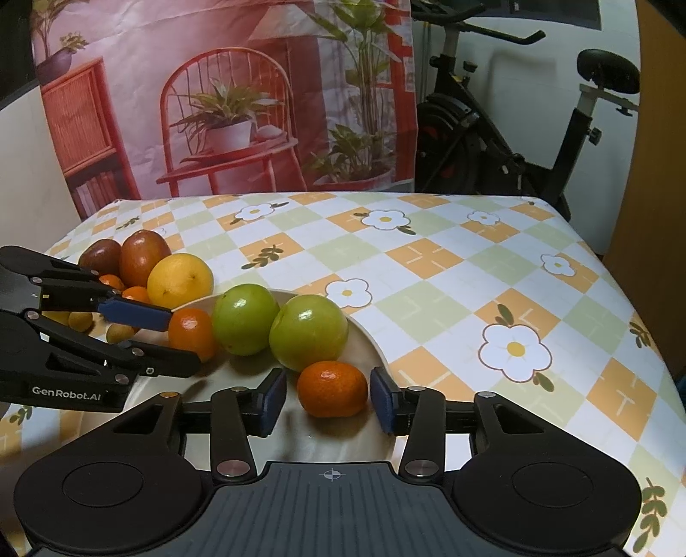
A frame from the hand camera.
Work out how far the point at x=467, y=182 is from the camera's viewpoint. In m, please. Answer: 1.132 metres
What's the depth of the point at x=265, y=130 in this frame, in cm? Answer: 89.4 centimetres
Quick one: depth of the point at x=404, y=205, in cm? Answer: 39.6 centimetres
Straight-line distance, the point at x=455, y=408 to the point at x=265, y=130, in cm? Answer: 101.2 centimetres
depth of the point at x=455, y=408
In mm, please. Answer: 88 millimetres
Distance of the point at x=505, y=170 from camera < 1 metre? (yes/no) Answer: yes
